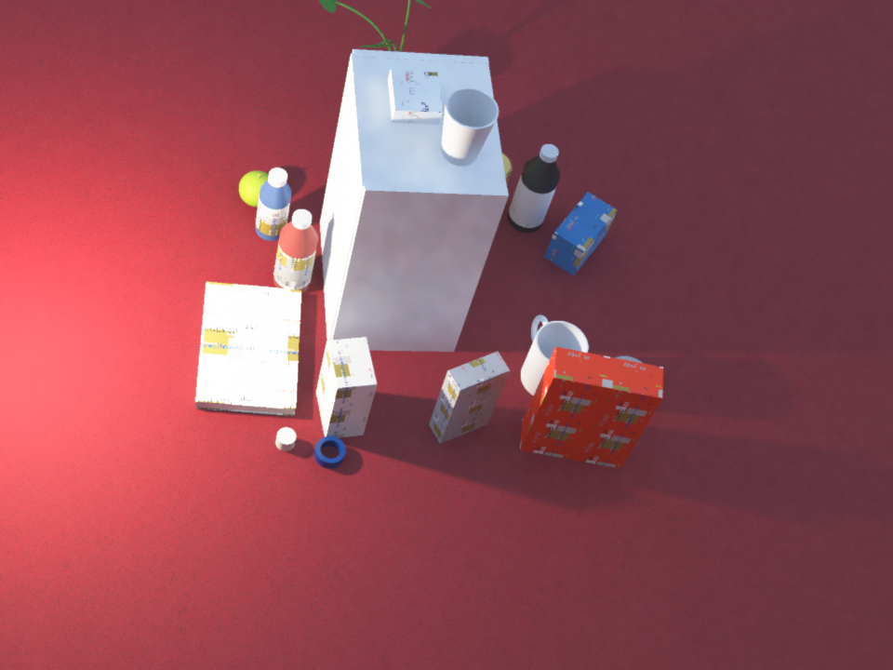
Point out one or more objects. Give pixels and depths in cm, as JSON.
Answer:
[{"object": "bottle", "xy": [296, 253], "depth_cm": 235.3}]

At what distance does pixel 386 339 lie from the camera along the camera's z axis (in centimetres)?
239.6

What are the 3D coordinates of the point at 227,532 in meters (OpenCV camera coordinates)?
(-0.327, 0.295, 2.199)

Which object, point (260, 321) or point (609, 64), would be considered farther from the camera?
point (609, 64)

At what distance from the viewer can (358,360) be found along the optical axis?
2218 millimetres

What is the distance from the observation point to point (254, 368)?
7.665 ft

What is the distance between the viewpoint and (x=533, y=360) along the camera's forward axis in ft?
7.795

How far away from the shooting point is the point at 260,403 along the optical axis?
7.558ft

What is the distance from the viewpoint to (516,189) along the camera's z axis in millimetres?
2562

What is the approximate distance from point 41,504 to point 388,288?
0.608 meters

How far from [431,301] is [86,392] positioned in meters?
0.553

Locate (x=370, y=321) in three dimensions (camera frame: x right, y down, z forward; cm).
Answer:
(-12.1, -2.1, 234.7)

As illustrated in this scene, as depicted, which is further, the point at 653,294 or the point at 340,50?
the point at 340,50

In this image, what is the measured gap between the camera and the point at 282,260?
7.819ft

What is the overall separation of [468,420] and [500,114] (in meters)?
0.698

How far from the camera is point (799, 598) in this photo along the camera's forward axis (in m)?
2.315

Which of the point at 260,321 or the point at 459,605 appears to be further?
the point at 260,321

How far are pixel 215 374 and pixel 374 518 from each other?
34.0cm
